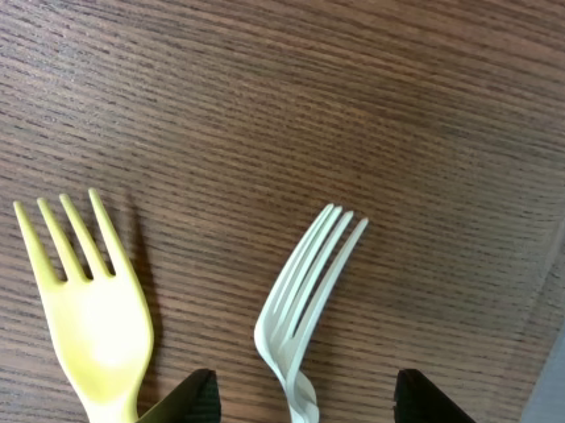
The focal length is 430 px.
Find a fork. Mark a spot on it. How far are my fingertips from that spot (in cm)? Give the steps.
Where the fingertips would meet: at (307, 390), depth ≈ 9.5 cm
Fork: at (95, 307), depth ≈ 11.5 cm
Ahead = object depth − fingertip depth = 11.5 − 9.5 = 2.0 cm
Right of the fingertips ≈ -5.8 cm
Down from the fingertips ≈ -1.5 cm
Total distance = √(ahead² + right² + down²) = √(2.0² + (-5.8)² + (-1.5)²) = 6.3 cm
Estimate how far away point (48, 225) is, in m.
0.109
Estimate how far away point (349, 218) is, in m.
0.119
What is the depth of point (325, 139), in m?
0.114
